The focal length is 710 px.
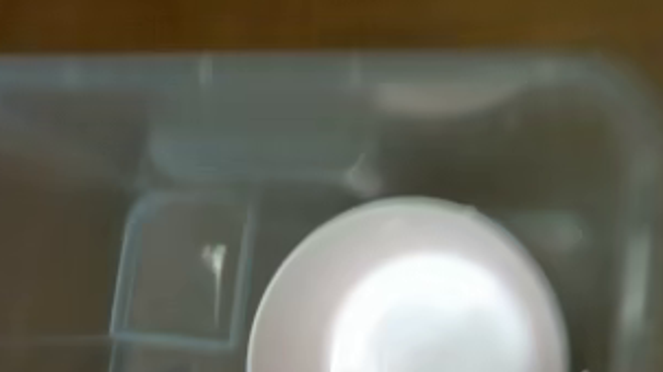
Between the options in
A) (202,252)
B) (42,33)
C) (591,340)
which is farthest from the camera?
(42,33)

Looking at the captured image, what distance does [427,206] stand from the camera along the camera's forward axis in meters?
0.268

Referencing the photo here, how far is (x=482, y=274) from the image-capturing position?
26.0cm

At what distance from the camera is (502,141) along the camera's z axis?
0.248 meters

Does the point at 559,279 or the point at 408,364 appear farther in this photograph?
the point at 559,279

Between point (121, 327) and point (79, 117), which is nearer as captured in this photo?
point (79, 117)

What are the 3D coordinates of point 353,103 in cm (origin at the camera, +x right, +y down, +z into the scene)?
(0.8, -2.6, 23.7)

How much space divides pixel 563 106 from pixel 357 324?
0.391 feet

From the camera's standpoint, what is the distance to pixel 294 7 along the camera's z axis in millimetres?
402

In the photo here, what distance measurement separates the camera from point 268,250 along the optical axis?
1.191ft

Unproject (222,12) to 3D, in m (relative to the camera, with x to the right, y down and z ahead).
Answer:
(-0.057, -0.095, 0.419)

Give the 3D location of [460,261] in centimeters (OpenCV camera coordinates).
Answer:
(4.9, 2.8, 26.4)

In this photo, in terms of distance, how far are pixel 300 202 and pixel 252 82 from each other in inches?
4.40

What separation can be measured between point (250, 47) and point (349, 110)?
178mm

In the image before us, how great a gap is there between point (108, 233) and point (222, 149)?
0.116m

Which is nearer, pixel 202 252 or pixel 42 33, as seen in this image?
pixel 202 252

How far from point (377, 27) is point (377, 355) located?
0.596 feet

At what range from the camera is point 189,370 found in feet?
1.192

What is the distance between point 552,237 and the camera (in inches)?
12.35

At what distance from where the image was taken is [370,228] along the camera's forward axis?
27.7 cm

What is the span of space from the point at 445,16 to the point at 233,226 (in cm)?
15.1

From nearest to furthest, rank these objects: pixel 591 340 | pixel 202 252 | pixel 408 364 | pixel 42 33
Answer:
pixel 408 364 < pixel 591 340 < pixel 202 252 < pixel 42 33

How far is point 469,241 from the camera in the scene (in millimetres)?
261
